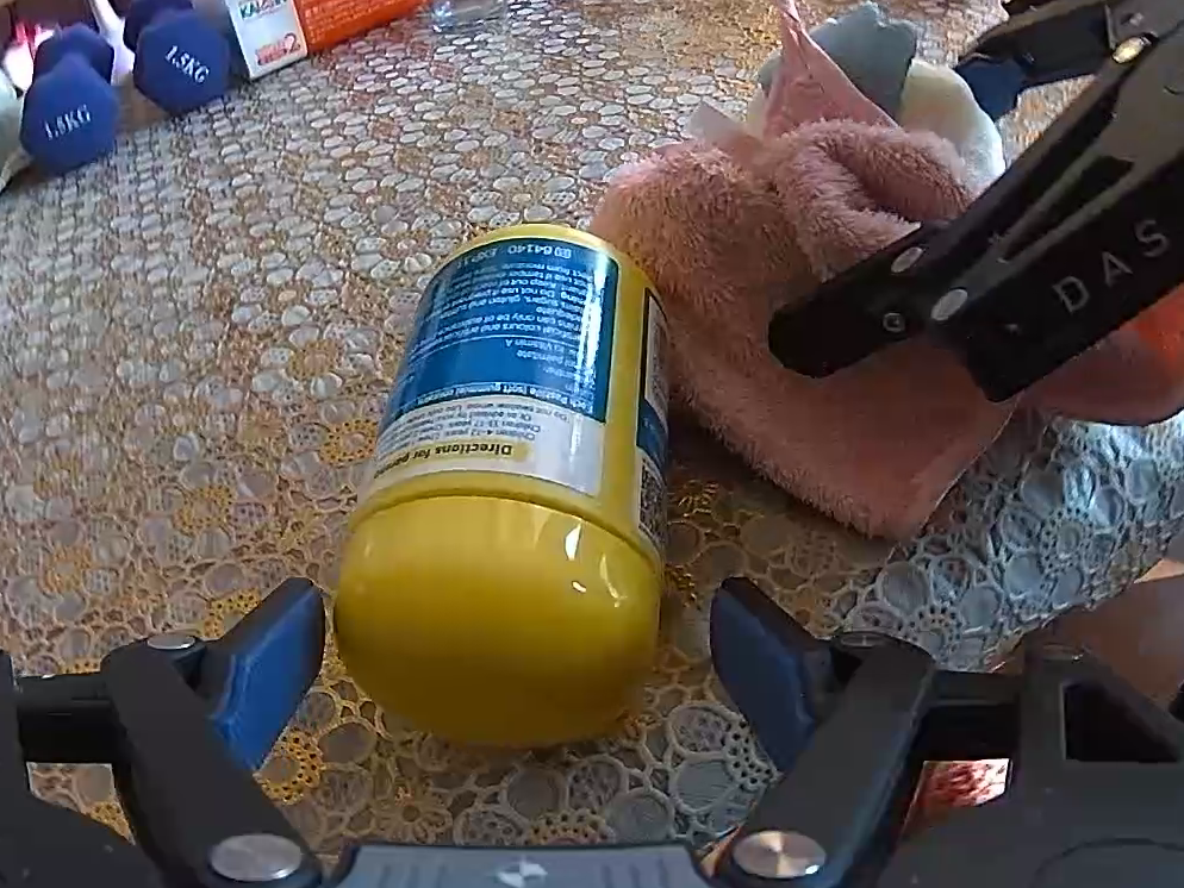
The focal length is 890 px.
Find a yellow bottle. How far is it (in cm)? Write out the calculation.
Pixel: (518, 470)
Edges: (370, 470), (664, 501)
Size in pixels = sqrt((664 - 370)^2 + (501 - 470)^2) = 296 px
Actual size: about 5.3 cm
Depth = focal length * actual size / size in pixels = 890 * 5.3 / 296 = 15.9 cm
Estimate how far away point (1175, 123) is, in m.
0.103
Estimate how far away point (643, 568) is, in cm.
14.5
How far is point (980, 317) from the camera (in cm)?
13.5
